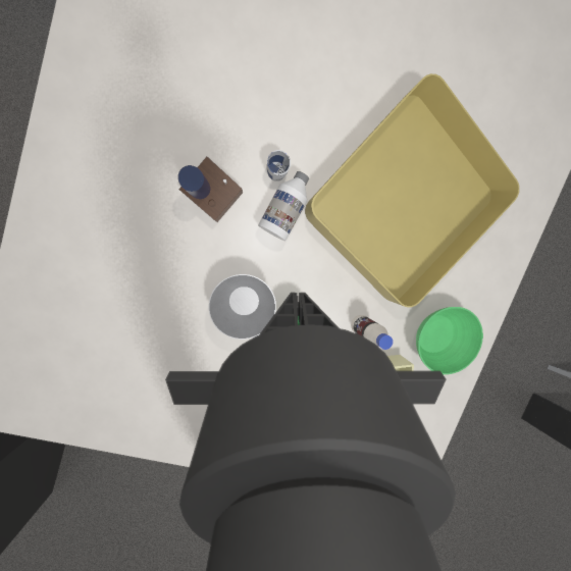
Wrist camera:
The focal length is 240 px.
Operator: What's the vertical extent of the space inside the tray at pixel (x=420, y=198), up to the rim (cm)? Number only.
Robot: 6
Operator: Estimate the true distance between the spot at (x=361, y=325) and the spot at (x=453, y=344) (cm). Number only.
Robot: 29
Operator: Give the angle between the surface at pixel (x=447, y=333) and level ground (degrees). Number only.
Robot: 0
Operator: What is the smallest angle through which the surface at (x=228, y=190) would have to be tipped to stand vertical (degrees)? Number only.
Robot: 90
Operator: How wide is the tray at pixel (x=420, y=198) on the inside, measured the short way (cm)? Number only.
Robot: 33
